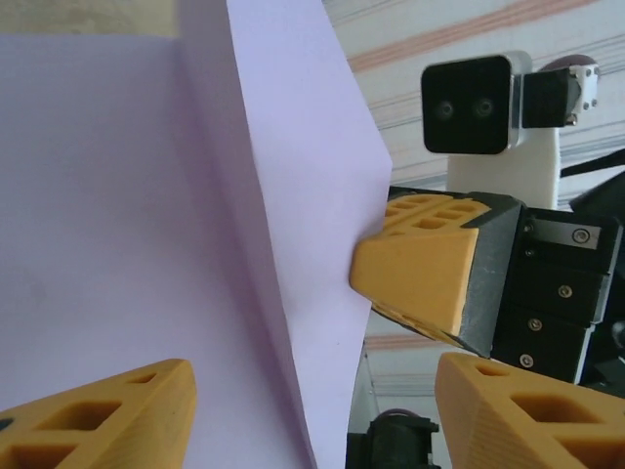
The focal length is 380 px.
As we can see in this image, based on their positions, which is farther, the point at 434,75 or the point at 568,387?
the point at 434,75

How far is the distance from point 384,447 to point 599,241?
365mm

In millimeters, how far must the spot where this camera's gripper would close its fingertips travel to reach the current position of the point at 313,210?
44

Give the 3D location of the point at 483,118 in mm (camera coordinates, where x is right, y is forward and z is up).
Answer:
(76, 163, 49)

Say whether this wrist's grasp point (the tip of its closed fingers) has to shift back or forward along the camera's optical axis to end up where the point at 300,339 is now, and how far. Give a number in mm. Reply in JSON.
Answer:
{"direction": "forward", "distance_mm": 30}

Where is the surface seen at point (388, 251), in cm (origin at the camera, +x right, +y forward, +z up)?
(2.5, 11.8, -0.6)

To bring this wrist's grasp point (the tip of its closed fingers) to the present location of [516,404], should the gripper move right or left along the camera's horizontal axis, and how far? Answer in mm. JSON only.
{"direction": "right", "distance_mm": 36}

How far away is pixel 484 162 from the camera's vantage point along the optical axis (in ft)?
0.581

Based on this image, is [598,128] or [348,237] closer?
[348,237]

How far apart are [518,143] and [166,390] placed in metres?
0.165

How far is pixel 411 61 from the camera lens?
0.622 metres

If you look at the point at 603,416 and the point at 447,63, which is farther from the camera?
the point at 447,63

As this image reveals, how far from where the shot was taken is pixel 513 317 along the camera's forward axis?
0.508 ft

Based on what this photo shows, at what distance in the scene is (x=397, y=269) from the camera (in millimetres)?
117

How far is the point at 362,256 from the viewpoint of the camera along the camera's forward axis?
0.389 ft

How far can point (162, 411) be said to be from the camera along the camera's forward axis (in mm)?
76

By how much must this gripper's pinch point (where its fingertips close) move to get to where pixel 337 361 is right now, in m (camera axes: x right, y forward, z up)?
(0.009, 0.040, -0.011)

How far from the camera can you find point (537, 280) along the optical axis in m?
0.153

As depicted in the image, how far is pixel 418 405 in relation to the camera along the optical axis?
30.14 inches

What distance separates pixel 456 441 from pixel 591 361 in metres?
0.182

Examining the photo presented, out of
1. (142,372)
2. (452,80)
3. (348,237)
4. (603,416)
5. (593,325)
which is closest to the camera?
(603,416)

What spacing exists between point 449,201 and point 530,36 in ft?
1.864

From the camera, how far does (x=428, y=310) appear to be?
0.382ft

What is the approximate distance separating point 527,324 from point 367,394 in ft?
2.129

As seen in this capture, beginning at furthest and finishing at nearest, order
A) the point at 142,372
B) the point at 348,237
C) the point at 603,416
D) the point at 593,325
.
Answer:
the point at 593,325 > the point at 348,237 > the point at 142,372 > the point at 603,416

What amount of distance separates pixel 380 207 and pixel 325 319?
1.60 inches

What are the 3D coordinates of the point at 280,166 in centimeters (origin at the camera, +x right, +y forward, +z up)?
(-0.8, 10.5, 1.8)
